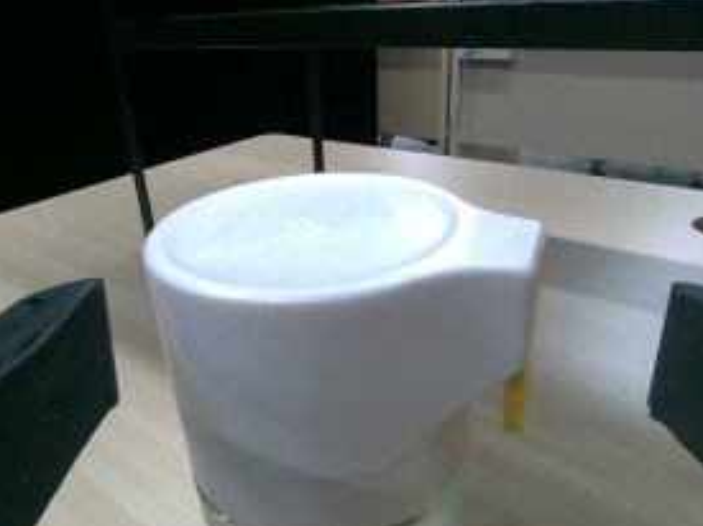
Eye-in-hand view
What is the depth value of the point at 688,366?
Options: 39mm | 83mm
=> 83mm
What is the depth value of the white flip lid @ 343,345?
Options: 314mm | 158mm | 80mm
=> 80mm
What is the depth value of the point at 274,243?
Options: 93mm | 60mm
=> 93mm
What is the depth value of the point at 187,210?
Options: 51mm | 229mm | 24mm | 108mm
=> 108mm
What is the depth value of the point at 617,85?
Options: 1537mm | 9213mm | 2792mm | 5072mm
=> 1537mm
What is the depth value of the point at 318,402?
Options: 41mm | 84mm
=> 84mm
